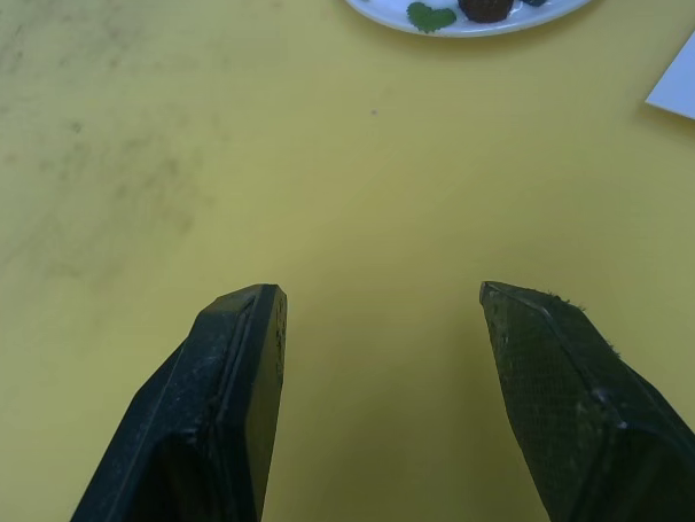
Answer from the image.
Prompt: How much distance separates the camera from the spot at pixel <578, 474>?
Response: Its depth is about 0.062 m.

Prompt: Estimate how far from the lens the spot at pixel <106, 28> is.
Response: Approximately 0.250 m.

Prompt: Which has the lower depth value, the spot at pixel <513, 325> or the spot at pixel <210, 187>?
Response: The spot at pixel <513, 325> is the nearer one.

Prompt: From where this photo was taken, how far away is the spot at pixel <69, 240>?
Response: Looks like 0.170 m.

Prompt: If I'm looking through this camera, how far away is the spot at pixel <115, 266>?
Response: Roughly 0.159 m from the viewpoint.

